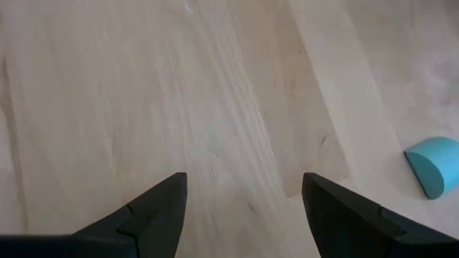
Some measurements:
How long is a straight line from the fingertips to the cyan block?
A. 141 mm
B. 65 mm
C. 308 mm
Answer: A
